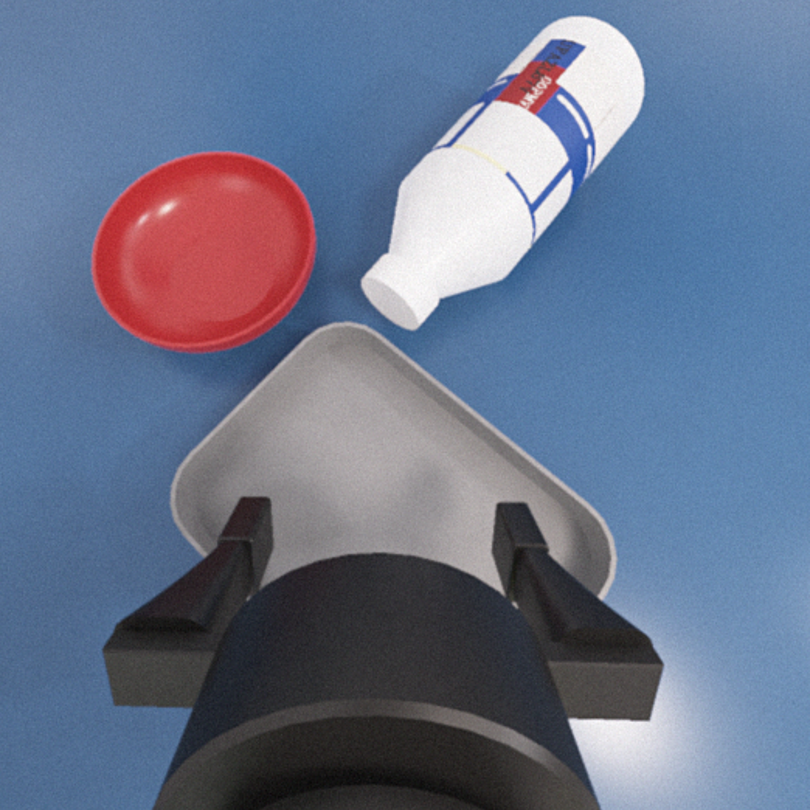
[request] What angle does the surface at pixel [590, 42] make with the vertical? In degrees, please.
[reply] 87
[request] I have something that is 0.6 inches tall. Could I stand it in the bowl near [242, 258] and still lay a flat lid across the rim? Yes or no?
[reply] Yes
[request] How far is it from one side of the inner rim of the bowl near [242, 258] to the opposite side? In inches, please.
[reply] 3.8
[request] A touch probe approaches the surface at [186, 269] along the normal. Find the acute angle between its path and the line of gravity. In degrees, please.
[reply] 0
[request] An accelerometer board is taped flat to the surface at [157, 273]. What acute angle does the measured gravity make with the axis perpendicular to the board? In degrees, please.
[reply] 24
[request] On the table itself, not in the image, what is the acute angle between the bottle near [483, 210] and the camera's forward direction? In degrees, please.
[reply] 39
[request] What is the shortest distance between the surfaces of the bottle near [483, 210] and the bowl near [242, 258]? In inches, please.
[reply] 1.0
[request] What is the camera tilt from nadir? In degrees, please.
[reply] 16
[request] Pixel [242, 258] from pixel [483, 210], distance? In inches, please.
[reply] 4.8
